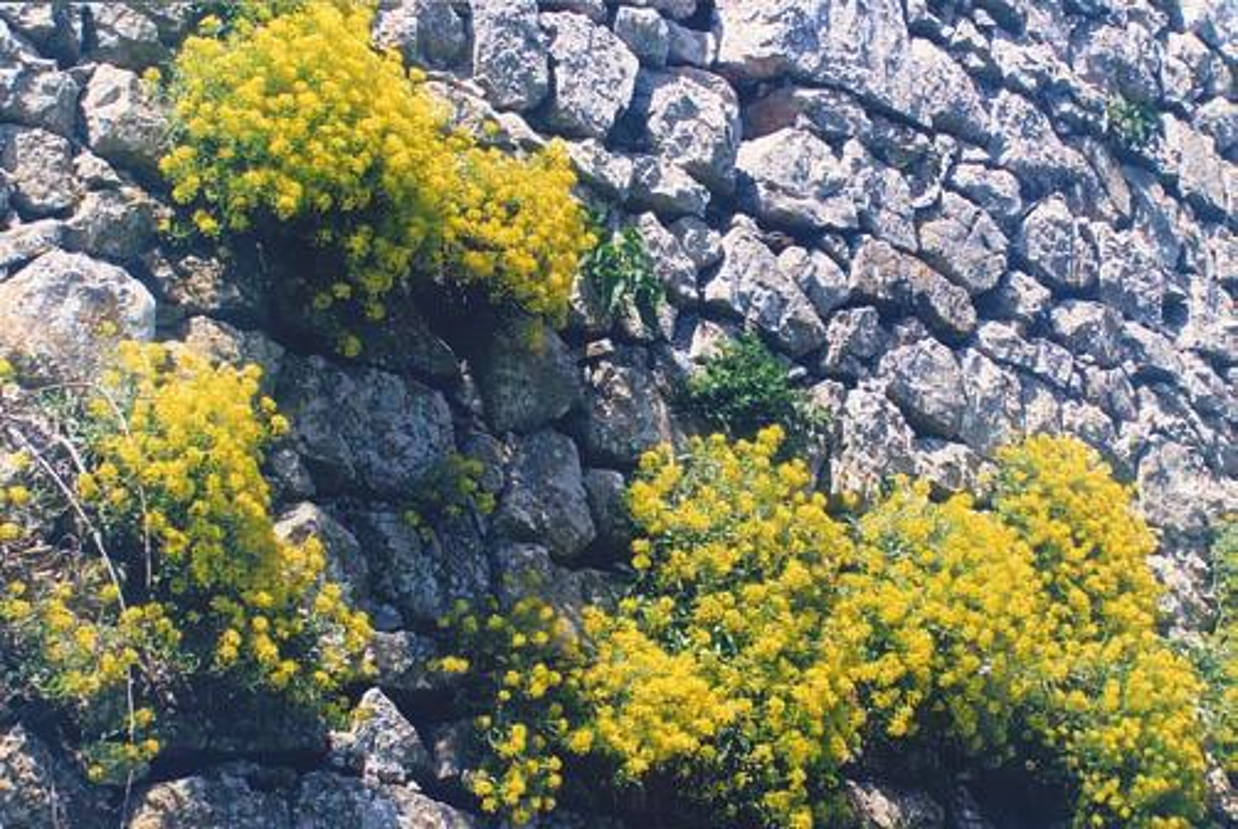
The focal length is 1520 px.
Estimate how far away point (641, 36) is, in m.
7.594
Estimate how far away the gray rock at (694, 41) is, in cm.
787.5
